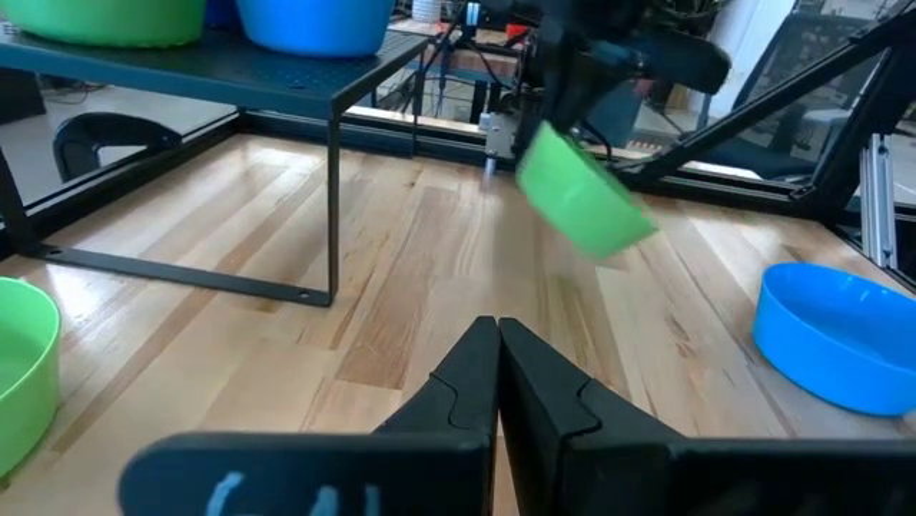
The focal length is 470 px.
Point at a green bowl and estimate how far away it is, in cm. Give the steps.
Pixel: (30, 316)
Edge pixels: (30, 285), (30, 450)
Size in pixels = 450 - 285 = 165 px
Actual size ≈ 7.3 cm
Depth = focal length × actual size / size in pixels = 470 × 7.3 / 165 = 20.8 cm
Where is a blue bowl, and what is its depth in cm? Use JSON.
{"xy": [835, 324], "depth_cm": 34.5}
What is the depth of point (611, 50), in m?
0.32
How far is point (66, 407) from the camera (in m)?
0.21
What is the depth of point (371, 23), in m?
0.32
